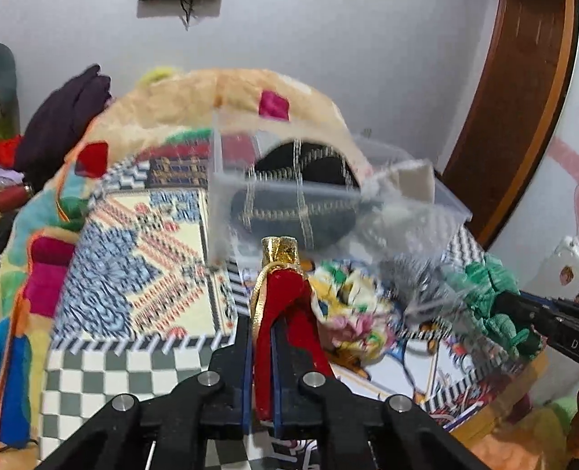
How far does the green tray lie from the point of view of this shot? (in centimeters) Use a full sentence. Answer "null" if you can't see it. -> null
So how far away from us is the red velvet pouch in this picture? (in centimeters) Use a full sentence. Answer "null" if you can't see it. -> From the lens, the red velvet pouch is about 11.5 cm away.
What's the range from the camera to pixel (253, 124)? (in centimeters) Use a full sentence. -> Along the camera's viewing axis, pixel (253, 124) is 61.2 cm out.
